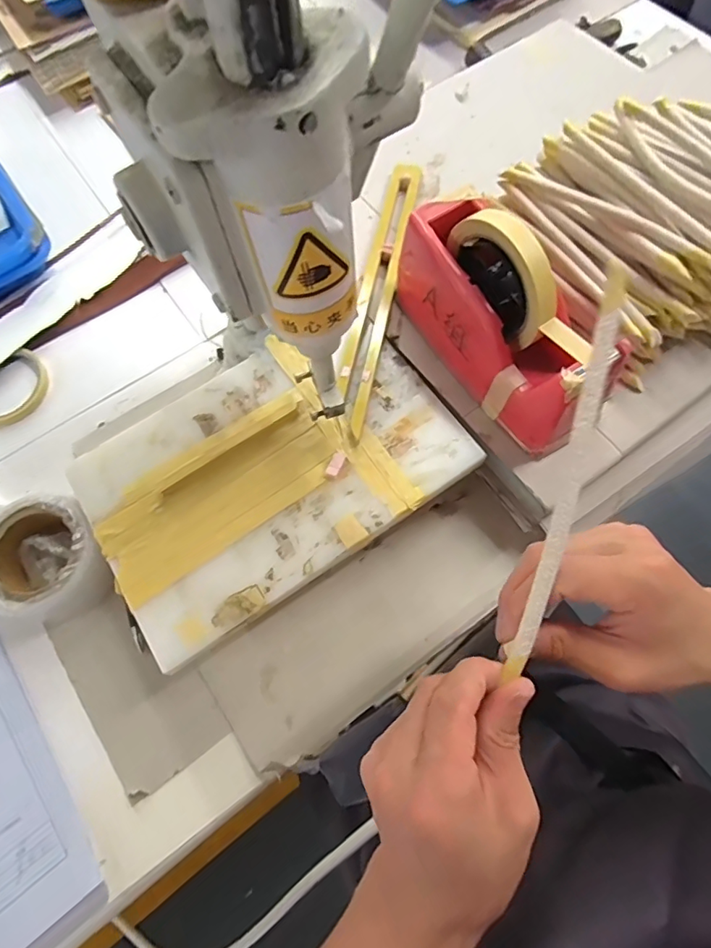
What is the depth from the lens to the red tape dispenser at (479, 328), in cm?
38.8
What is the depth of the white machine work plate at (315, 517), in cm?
42.5
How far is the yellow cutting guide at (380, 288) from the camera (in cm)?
47.3
